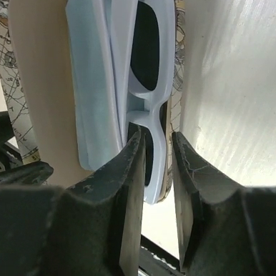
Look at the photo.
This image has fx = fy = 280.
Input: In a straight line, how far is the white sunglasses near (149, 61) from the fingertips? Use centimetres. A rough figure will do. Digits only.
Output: 4
